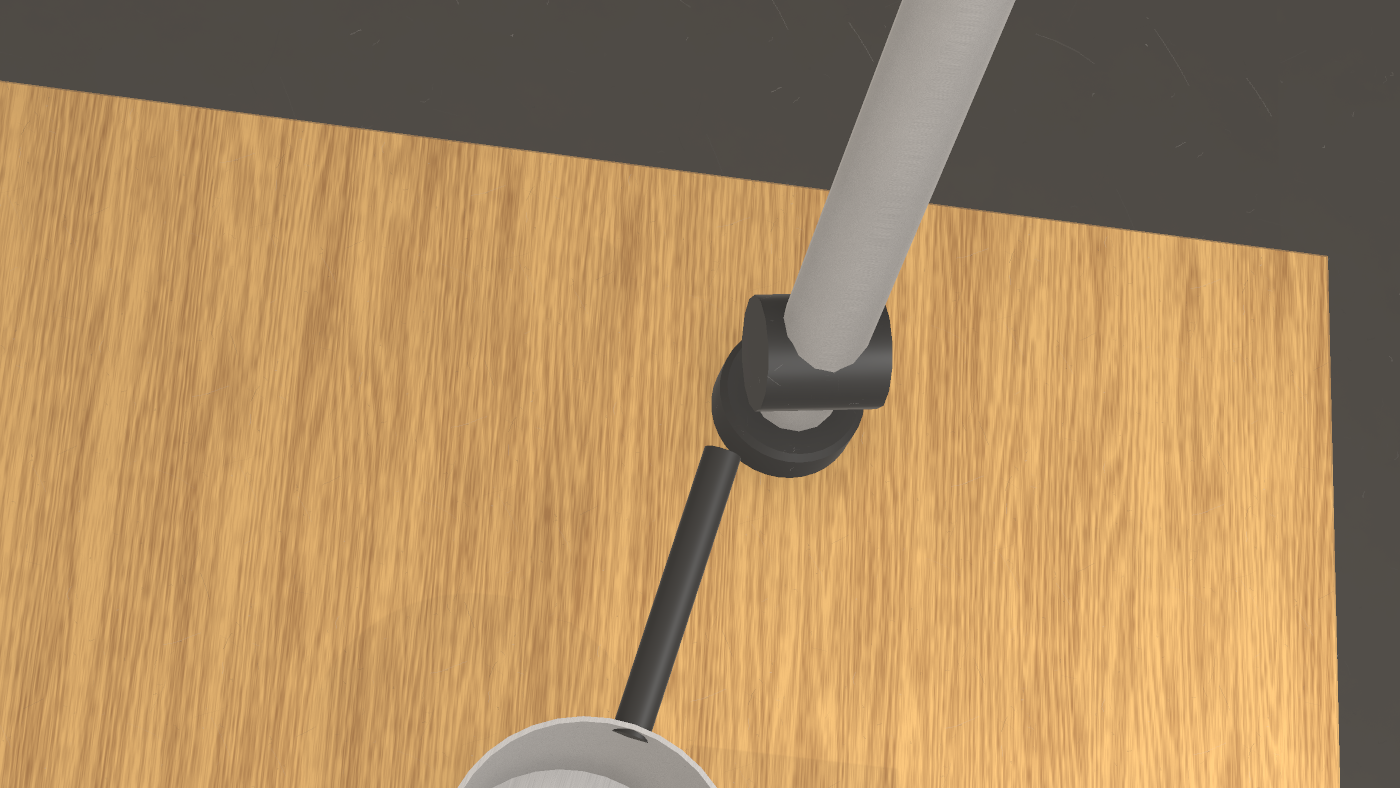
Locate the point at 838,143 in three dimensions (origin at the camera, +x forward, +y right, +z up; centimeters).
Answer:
(294.2, 12.2, 22.0)

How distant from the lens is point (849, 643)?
2012 millimetres

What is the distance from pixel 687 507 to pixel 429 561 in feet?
0.575

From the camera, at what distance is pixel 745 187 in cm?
211.3

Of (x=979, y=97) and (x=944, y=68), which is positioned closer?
(x=944, y=68)

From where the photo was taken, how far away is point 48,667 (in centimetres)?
191.3

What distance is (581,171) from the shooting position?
209.5 centimetres

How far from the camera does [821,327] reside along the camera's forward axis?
1903 millimetres

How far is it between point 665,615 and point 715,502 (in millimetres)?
71

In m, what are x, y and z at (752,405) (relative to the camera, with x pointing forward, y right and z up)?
(1.973, 0.031, -0.007)

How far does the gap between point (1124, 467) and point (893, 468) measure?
14.9 centimetres

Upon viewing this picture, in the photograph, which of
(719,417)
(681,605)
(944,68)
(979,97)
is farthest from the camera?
(979,97)

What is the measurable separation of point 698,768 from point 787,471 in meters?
0.237

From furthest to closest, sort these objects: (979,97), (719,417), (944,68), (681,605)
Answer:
(979,97) → (719,417) → (681,605) → (944,68)

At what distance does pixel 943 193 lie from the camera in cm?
294.3

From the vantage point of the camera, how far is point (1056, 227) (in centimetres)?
214.5

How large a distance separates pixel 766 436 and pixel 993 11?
438mm

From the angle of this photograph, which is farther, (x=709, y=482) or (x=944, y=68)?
(x=709, y=482)

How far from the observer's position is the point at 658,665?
1876 mm

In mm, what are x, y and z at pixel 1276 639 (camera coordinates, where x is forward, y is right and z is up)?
(2067, 356, -152)

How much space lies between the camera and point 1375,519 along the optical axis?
9.533 ft

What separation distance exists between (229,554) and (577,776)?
0.792 ft

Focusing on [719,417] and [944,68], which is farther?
[719,417]
